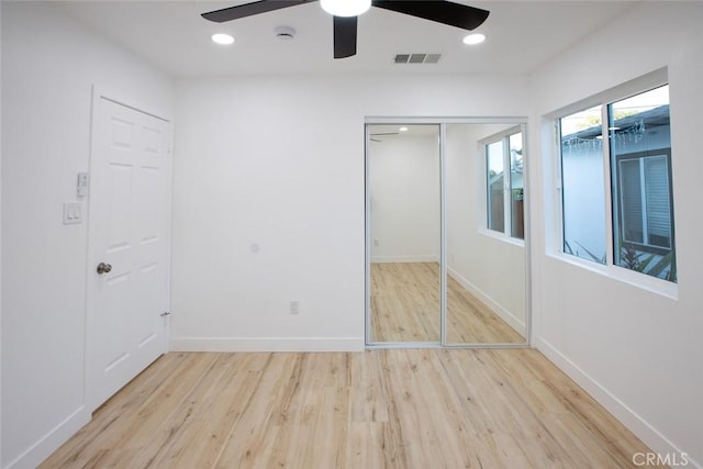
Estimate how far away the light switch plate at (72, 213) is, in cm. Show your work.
Opposite edges: (72, 201), (72, 224)
Physical span ~ 13.4 cm
Span in pixels = 224 - 201 = 23 px
Focal length ~ 350 px
Distance = focal length * physical span / span in pixels = 350 * 13.4 / 23 = 203.9 cm
